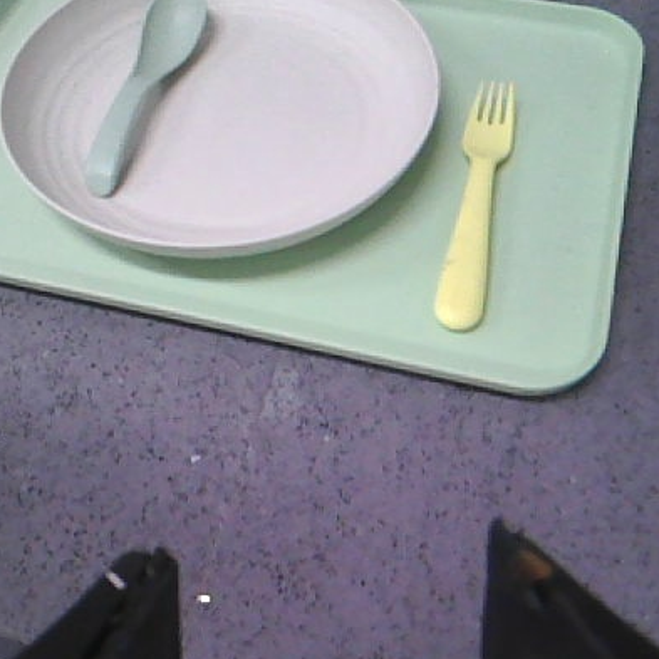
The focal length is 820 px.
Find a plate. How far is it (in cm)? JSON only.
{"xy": [302, 109], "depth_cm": 45.2}
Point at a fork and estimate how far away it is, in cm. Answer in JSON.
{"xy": [488, 131], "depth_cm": 43.3}
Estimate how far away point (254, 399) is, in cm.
35.9
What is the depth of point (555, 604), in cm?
9.2
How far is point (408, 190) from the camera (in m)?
0.42
